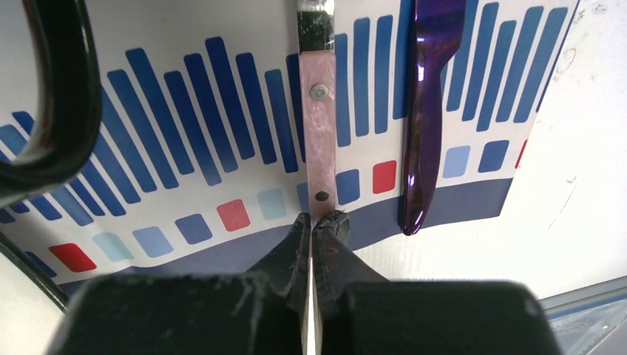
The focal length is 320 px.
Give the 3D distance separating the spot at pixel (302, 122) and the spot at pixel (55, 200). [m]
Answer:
Around 0.100 metres
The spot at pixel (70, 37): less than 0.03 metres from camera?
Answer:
Nope
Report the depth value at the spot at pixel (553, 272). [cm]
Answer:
Around 27.0 centimetres
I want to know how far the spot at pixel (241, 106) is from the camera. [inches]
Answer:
Around 4.7 inches
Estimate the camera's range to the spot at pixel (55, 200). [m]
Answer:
Around 0.122 metres
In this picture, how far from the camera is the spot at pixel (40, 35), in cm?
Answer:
Around 7.1 centimetres
